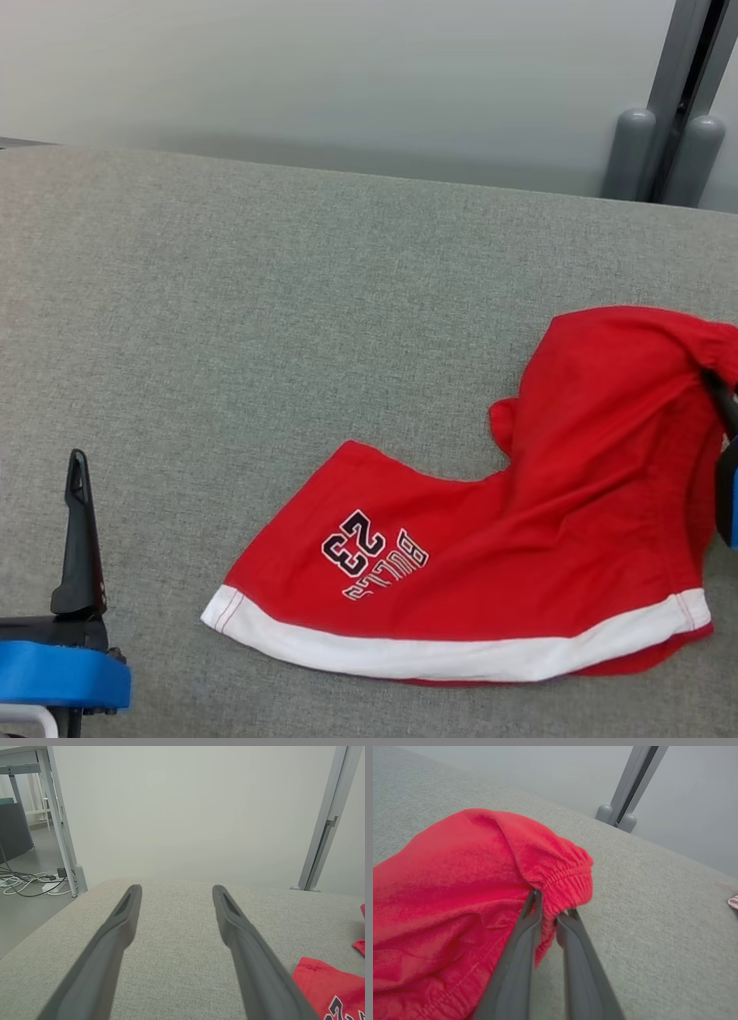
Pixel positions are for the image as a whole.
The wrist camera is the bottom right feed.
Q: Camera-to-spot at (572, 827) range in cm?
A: 24.2 centimetres
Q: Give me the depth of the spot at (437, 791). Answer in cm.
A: 23.9 centimetres
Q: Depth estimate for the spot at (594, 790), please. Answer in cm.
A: 49.4 centimetres
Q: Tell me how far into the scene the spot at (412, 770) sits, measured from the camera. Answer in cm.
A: 26.9 centimetres
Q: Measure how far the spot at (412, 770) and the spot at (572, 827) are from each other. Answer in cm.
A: 26.4 centimetres
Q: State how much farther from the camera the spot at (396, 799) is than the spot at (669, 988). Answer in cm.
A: 7.9 centimetres
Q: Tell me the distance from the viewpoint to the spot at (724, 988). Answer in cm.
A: 14.2 centimetres
